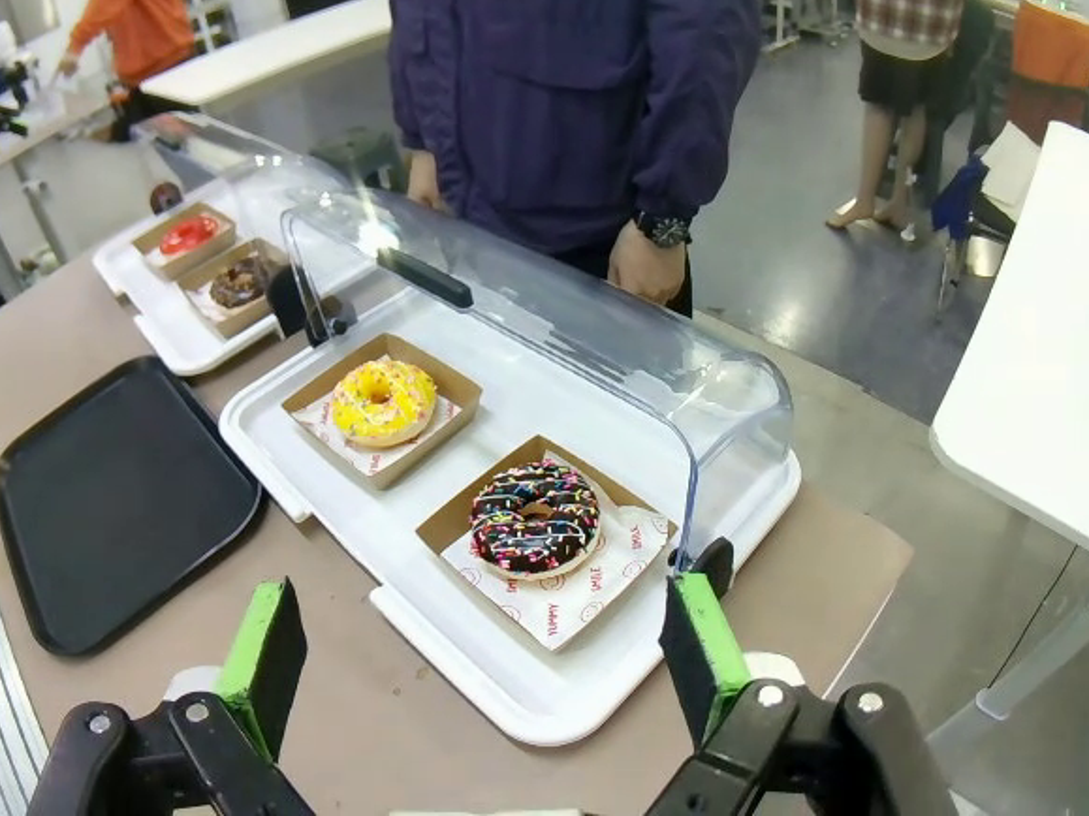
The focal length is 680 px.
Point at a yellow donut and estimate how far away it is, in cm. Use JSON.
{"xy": [384, 401], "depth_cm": 60.4}
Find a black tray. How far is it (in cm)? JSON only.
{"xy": [121, 495], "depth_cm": 57.6}
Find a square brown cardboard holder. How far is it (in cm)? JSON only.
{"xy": [456, 384], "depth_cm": 60.4}
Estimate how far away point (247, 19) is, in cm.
389.6
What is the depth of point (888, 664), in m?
1.164
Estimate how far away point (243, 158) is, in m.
0.694
